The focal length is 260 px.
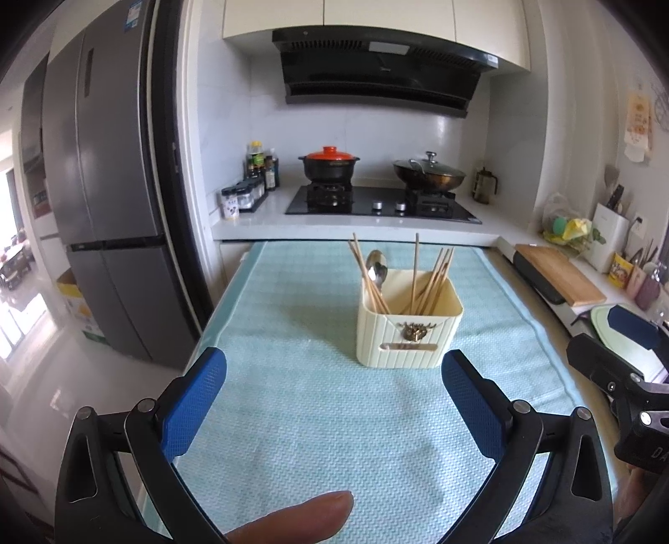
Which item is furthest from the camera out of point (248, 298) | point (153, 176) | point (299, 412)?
point (153, 176)

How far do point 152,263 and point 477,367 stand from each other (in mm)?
1063

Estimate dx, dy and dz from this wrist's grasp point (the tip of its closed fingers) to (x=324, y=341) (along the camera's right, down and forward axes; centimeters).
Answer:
(-1.4, 8.6, 34.6)

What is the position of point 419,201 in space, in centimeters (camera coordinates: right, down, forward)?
(35.3, -30.8, 97.5)

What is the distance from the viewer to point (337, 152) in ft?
3.15

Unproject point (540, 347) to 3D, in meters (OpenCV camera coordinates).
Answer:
(0.472, 0.159, 0.428)

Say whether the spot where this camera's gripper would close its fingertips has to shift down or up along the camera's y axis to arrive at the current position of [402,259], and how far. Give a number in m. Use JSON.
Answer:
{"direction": "up", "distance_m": 0.087}

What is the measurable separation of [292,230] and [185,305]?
1.800 feet

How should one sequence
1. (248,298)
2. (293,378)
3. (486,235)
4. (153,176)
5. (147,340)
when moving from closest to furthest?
(293,378) → (248,298) → (153,176) → (486,235) → (147,340)

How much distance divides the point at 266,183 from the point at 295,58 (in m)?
0.61

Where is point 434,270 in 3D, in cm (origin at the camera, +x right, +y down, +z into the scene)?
(18.5, -1.2, 44.2)

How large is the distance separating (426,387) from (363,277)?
0.22m

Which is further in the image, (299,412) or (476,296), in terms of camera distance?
(476,296)

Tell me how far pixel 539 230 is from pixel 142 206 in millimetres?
1559

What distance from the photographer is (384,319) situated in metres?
0.36

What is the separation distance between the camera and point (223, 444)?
11.51 inches

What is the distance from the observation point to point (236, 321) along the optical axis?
0.52m

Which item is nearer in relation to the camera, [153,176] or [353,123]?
[153,176]

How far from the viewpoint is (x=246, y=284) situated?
630 millimetres

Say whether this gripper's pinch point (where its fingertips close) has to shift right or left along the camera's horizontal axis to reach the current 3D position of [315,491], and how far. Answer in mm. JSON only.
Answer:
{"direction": "left", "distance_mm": 21}

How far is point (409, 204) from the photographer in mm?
1015

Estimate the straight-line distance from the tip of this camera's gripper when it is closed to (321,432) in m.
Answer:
0.27

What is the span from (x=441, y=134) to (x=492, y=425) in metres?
1.41

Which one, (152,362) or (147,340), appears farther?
(152,362)

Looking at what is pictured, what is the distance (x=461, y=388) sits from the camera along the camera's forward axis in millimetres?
87

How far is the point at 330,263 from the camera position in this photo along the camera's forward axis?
0.71 m

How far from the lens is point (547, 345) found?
424mm
